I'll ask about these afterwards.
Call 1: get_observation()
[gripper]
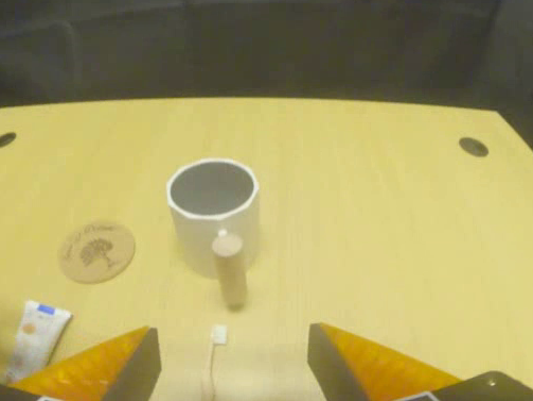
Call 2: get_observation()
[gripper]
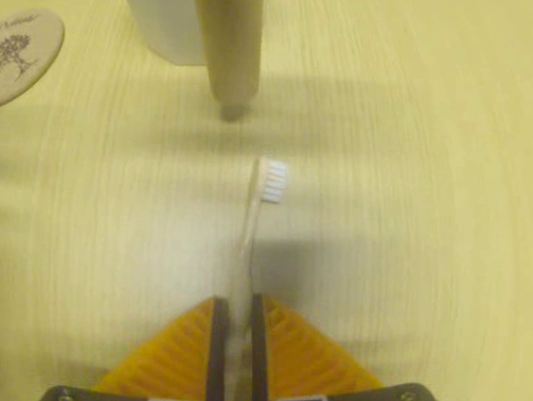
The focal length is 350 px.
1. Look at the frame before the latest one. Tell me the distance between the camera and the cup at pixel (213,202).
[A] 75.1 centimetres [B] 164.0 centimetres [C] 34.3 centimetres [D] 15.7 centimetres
[C] 34.3 centimetres
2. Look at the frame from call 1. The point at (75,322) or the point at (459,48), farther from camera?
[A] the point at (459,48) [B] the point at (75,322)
[A] the point at (459,48)
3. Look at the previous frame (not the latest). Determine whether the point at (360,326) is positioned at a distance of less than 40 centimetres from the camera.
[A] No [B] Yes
[B] Yes
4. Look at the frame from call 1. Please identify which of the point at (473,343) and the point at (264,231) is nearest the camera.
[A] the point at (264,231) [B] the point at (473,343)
[B] the point at (473,343)
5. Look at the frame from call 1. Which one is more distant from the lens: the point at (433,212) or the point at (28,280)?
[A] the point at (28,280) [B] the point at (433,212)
[B] the point at (433,212)
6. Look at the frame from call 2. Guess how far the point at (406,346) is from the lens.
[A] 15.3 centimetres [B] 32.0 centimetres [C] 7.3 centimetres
[A] 15.3 centimetres
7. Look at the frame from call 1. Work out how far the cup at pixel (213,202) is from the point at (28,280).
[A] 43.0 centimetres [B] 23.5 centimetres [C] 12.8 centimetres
[B] 23.5 centimetres
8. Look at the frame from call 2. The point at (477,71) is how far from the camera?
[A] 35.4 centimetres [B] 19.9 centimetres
[B] 19.9 centimetres
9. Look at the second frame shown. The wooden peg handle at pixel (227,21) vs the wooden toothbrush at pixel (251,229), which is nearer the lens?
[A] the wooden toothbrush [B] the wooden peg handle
[B] the wooden peg handle
